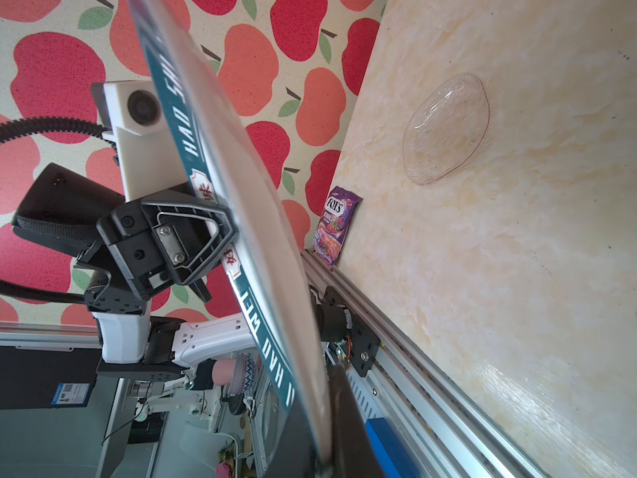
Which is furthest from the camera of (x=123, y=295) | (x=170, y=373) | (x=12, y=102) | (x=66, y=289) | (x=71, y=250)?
(x=66, y=289)

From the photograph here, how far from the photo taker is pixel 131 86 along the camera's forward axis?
17.8 cm

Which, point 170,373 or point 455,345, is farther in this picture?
point 170,373

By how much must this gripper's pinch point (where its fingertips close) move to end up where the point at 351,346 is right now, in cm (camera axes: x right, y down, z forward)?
(6.0, 13.5, 39.5)

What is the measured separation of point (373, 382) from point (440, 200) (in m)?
0.287

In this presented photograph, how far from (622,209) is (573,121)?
95 millimetres

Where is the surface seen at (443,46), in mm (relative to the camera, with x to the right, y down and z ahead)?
(211, -305, 437)

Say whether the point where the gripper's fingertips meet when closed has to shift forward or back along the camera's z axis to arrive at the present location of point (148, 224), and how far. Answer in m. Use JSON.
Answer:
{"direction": "forward", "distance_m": 0.095}

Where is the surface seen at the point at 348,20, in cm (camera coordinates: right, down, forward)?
(8.0, -54.2, 68.5)

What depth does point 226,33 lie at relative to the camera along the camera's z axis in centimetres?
59.0

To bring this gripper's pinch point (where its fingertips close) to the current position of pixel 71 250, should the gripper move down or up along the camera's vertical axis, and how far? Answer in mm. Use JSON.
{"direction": "up", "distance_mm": 37}

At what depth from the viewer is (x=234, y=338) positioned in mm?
448

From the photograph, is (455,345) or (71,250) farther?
(455,345)

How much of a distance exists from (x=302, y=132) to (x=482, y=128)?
473 mm

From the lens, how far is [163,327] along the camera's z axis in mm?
482

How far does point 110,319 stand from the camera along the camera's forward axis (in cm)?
32.3

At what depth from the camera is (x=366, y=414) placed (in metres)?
0.440

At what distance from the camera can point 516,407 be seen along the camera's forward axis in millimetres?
263

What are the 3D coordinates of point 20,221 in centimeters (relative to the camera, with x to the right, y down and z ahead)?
(-23.8, -1.3, 21.7)

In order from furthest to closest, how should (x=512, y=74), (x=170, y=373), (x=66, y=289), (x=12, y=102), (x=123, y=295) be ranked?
(x=66, y=289), (x=12, y=102), (x=170, y=373), (x=512, y=74), (x=123, y=295)

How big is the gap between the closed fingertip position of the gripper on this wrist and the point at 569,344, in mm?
264

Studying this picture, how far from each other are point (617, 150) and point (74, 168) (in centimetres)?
83.8

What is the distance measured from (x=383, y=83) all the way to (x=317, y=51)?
0.220 m

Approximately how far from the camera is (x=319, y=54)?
67.9 cm

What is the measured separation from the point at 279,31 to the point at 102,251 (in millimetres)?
617

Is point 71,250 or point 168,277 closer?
point 168,277

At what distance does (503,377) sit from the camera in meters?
0.277
